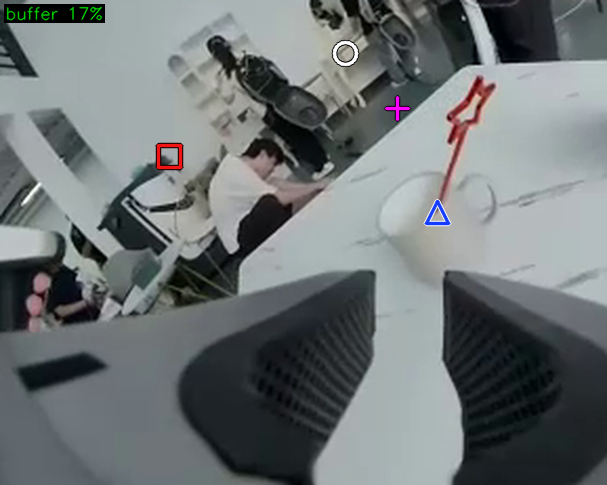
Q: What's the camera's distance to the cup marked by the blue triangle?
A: About 0.26 m
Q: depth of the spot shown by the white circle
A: About 3.36 m
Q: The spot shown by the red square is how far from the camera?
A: About 3.73 m
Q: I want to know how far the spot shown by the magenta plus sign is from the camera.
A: About 2.82 m
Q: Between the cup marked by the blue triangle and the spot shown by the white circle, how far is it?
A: About 3.82 m
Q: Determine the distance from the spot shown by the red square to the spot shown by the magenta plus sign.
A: About 2.67 m
